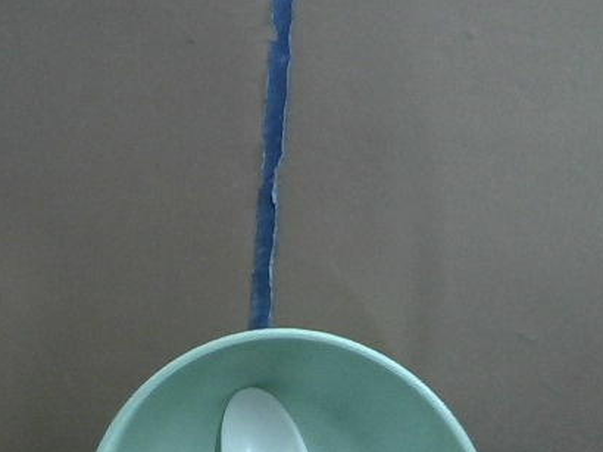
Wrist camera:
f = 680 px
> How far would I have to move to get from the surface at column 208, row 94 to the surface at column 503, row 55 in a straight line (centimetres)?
12.6 centimetres
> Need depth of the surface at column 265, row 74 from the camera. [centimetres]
28.7 centimetres
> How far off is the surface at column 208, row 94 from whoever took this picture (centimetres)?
28.7 centimetres
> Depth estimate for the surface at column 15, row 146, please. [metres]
0.288 metres
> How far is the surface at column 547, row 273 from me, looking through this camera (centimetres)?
28.6 centimetres
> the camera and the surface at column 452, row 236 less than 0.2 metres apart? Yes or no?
no
